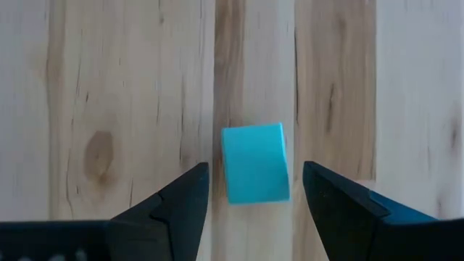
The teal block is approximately 1.2 inches in width.
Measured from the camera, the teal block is 4.5 inches away.
